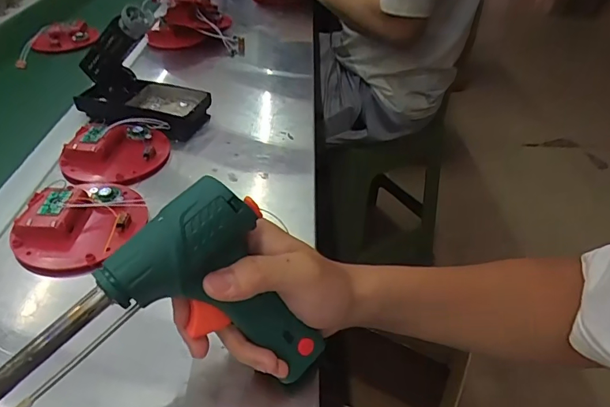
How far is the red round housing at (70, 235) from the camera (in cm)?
43.1
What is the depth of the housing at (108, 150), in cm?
52.3
